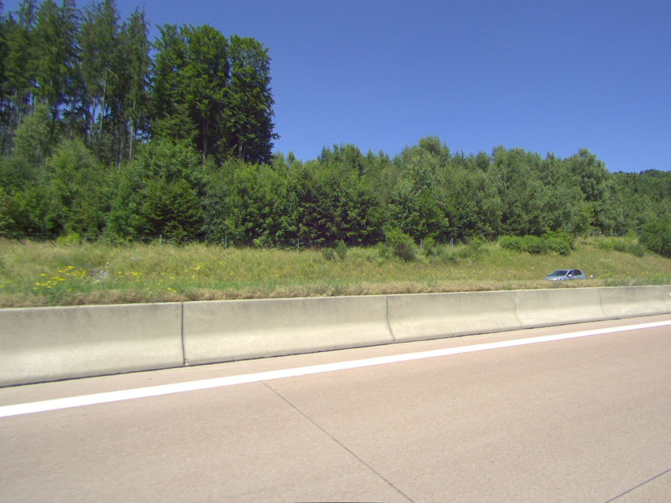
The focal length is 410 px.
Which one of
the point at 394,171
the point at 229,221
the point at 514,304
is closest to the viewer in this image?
the point at 514,304

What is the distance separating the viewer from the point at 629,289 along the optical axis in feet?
38.8

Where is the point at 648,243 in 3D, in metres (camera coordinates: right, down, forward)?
(55.09, -1.35, 71.88)

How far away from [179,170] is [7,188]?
45.7 feet

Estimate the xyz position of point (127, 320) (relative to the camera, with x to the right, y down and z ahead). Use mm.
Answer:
(-2707, 862, 5413)

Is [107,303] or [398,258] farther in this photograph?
[398,258]

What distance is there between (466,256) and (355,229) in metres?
12.2

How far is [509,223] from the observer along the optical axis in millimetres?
64180

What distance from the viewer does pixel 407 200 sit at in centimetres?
4812

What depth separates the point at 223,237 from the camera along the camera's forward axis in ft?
121

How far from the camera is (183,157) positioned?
3931 cm

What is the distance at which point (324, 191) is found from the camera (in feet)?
140

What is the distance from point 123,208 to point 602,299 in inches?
1357

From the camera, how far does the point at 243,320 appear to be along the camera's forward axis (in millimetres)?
6162

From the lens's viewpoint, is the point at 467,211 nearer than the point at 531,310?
No

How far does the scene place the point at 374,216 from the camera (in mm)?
45770

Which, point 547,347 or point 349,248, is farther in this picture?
point 349,248

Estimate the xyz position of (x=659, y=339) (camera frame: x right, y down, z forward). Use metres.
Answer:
(6.25, 1.63, 7.85)

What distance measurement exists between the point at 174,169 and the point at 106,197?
20.4 ft

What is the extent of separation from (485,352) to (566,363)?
1108 mm

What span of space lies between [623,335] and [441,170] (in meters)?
54.8

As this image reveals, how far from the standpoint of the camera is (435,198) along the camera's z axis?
5031 cm

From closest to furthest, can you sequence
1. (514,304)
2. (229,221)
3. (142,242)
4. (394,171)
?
(514,304) < (142,242) < (229,221) < (394,171)
